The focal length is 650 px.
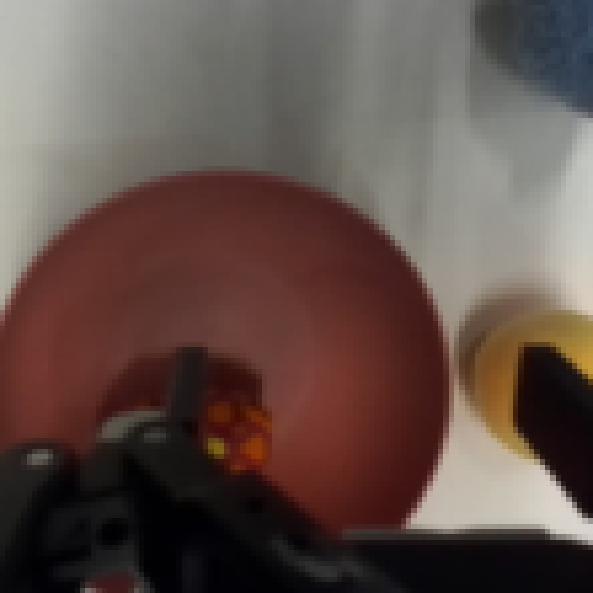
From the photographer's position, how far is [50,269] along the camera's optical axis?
8.96 inches

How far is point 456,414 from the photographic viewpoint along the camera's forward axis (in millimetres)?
328

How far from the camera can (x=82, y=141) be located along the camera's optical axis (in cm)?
27.2

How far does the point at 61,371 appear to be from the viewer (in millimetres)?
268

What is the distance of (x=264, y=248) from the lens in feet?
0.919

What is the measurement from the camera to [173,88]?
275 millimetres

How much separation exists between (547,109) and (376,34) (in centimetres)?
8.8

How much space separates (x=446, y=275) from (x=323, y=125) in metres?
0.092

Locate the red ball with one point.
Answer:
(221, 424)

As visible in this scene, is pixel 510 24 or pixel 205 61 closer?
pixel 205 61

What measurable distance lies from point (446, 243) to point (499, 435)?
9.1cm

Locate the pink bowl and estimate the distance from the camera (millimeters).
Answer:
(333,301), 287 millimeters

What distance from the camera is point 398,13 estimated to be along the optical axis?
0.286m

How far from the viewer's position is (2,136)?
0.266m

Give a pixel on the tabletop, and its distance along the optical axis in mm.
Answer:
[189, 50], 273 mm

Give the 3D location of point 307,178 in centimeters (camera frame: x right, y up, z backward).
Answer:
(0.4, 5.4, -29.3)

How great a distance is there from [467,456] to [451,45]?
0.199m

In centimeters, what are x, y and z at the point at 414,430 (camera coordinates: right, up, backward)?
(4.7, -5.5, -26.9)
